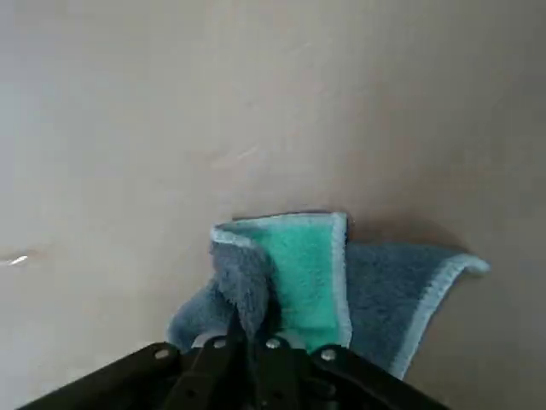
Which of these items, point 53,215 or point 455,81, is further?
point 53,215

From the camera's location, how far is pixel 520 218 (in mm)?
125

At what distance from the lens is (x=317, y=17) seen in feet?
0.427

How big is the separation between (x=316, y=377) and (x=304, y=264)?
0.044 m

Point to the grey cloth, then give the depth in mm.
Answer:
[374, 281], 130 mm

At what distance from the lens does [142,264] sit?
7.66 inches

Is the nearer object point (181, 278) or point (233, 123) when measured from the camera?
point (233, 123)

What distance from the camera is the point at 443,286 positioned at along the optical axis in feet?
0.400

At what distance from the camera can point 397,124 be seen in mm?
131

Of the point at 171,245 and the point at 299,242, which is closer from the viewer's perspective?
the point at 299,242

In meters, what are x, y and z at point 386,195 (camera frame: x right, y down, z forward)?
(0.047, -0.006, 0.139)

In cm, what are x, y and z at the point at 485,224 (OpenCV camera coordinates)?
(8.3, 0.6, 12.9)

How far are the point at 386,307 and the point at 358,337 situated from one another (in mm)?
17

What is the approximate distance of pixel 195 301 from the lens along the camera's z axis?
15.2 cm

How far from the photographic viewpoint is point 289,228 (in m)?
0.138

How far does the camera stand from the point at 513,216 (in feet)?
0.412

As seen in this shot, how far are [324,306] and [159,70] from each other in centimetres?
13.3

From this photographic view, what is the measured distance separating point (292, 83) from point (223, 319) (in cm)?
10.4
